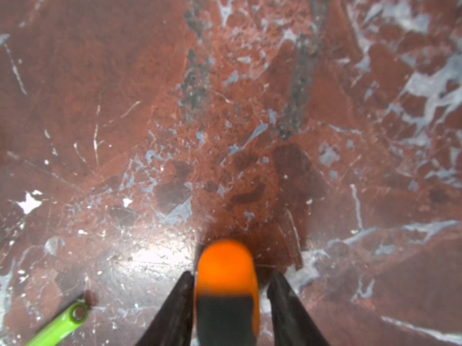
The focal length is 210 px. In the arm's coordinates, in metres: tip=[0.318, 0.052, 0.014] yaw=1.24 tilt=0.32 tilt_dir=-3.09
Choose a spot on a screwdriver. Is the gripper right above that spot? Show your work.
Screwdriver: at (226, 261)
Going straight down, the gripper lands at: (226, 281)
Offset right in the picture ≈ 0.001 m
Offset up in the picture ≈ 0.018 m
Picture right, in the arm's axes = (cos(yaw), sin(yaw)) = (cos(1.24), sin(1.24)) = (0.325, 0.946)
Picture up, in the arm's axes = (-sin(yaw), cos(yaw)) = (-0.946, 0.325)
Move = offset right × picture right + offset up × picture up = 0.001 × (0.325, 0.946) + 0.018 × (-0.946, 0.325) = (-0.017, 0.007) m
Target = tip + move = (0.318, 0.052) + (-0.017, 0.007) = (0.301, 0.059) m
Distance to move = √((-0.017)² + 0.007²) = 0.018 m
Lined up (within 0.02 m)? 0.018 < 0.02, so yes
